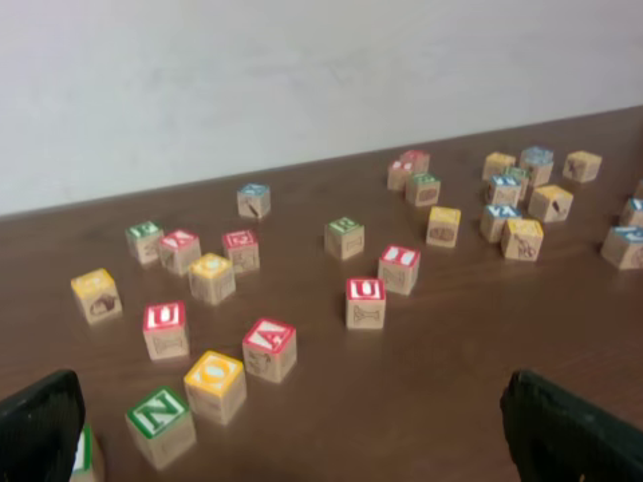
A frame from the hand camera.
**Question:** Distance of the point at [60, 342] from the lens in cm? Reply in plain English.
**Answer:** The camera depth at the point at [60, 342] is 33.8 cm.

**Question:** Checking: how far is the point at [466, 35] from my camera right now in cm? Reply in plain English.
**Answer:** Seen from the camera, the point at [466, 35] lies at a depth of 68.7 cm.

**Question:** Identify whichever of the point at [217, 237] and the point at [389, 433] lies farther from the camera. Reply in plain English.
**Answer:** For the point at [217, 237] versus the point at [389, 433], the deeper object is the point at [217, 237].

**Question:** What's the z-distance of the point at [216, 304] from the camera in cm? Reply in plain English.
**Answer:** Looking through the camera, the point at [216, 304] is about 38.3 cm away.

